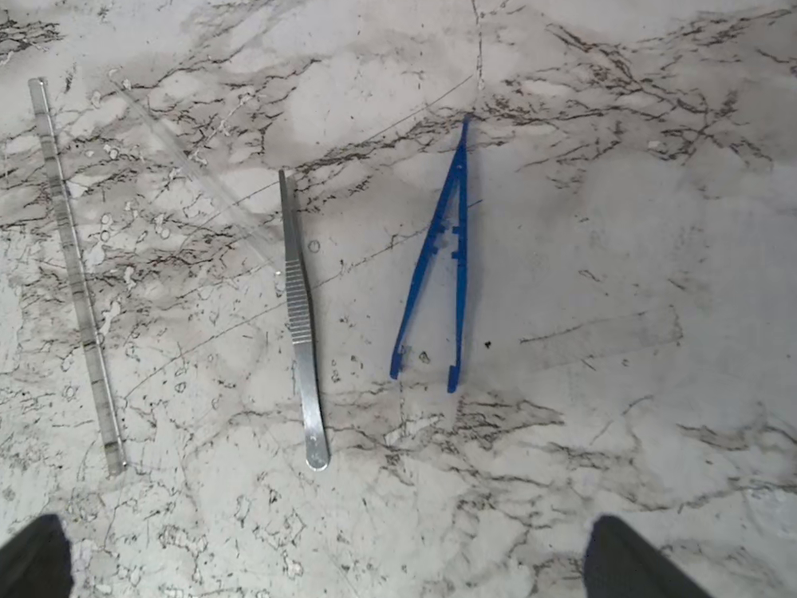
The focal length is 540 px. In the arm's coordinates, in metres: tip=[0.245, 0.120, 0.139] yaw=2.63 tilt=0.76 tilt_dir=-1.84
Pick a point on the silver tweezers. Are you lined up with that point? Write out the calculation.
Silver tweezers: pixel (296, 283)
Spot straight below the gripper: (395, 464)
Gap right in the picture ≈ -0.039 m
Gap up in the picture ≈ 0.069 m
Picture right, in the arm's axes = (cos(yaw), sin(yaw)) = (cos(2.63), sin(2.63)) = (-0.872, 0.490)
Picture up, in the arm's axes = (-sin(yaw), cos(yaw)) = (-0.490, -0.872)
Move = gap right * picture right + gap up * picture up = -0.039 * (-0.872, 0.490) + 0.069 * (-0.490, -0.872) = (0.000, -0.079) m
Target = tip + move = (0.245, 0.120) + (0.000, -0.079) = (0.245, 0.041) m
Length of the move = sqrt(0.000^2 + (-0.079)^2) = 0.079 m
Lined up (within 0.02 m)? 0.079 >= 0.02, so no
